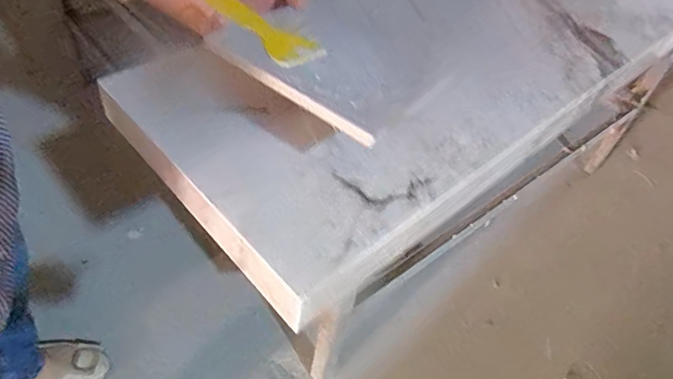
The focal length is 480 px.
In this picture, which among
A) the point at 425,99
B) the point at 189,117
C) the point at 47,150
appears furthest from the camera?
the point at 47,150

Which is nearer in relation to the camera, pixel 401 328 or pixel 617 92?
pixel 401 328

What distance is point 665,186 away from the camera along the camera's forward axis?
5.388 ft

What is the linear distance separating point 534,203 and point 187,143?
52.90 inches

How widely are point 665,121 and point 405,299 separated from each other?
1346 mm

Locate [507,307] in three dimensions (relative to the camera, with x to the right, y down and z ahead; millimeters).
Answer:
(430, 299, 1257)

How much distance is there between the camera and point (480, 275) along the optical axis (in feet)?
4.28

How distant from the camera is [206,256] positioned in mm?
1295

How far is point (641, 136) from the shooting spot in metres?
1.81

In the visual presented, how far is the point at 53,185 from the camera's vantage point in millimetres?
1303

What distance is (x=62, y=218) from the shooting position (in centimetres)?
126.0

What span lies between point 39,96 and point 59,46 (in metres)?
0.17

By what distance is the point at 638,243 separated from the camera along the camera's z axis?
4.812 feet

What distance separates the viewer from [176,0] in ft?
1.44

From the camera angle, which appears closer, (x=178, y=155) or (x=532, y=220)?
(x=178, y=155)

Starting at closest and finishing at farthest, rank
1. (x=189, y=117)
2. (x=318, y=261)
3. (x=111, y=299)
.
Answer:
(x=318, y=261), (x=189, y=117), (x=111, y=299)

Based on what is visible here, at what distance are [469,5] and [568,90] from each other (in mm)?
189

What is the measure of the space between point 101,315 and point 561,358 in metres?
1.11

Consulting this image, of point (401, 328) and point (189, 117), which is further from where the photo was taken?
point (401, 328)

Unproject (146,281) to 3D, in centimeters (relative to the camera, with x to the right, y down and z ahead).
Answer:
(-50.2, 24.2, 124.0)

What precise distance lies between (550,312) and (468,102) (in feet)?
3.26

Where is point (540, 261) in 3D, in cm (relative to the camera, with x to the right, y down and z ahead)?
(55.9, 19.7, 136.9)

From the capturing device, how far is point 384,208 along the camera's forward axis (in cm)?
35.2
